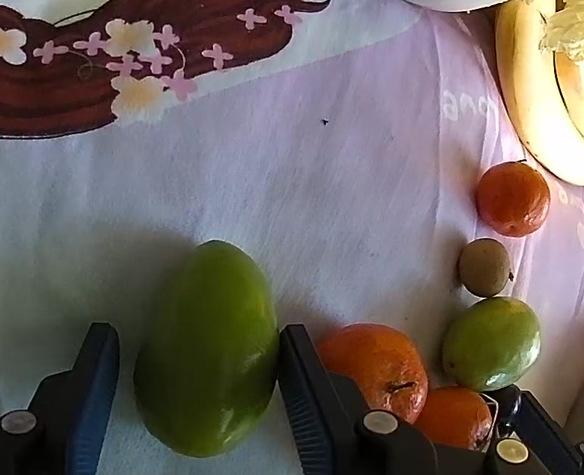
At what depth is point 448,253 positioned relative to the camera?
0.187 meters

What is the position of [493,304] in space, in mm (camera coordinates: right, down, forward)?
(83, 27, 173)

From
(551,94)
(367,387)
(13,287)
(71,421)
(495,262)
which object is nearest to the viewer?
(71,421)

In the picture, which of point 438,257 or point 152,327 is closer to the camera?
point 152,327

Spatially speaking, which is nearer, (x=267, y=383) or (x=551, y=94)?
(x=267, y=383)

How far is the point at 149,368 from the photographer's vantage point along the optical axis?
106 millimetres

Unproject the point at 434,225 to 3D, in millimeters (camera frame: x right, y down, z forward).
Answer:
(60, -4, 184)

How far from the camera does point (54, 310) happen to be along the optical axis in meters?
0.107

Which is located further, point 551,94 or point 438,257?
point 551,94

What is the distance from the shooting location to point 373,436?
7.7cm

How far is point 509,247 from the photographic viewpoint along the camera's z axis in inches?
8.58

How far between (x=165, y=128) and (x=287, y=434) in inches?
4.07

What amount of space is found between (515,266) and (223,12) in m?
0.183

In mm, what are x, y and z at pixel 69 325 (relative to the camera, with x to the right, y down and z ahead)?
(-57, 24, 108)

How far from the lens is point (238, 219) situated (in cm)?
13.9

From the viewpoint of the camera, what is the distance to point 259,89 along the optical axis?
0.151 meters

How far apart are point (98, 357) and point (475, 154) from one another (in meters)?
0.188

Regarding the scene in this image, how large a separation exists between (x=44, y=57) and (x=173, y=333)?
90mm

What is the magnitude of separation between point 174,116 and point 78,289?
2.36 inches

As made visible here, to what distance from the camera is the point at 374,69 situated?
18.2cm

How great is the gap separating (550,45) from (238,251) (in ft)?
0.533

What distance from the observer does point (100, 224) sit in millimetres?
117

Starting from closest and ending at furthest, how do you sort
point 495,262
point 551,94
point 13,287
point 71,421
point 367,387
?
point 71,421, point 13,287, point 367,387, point 495,262, point 551,94
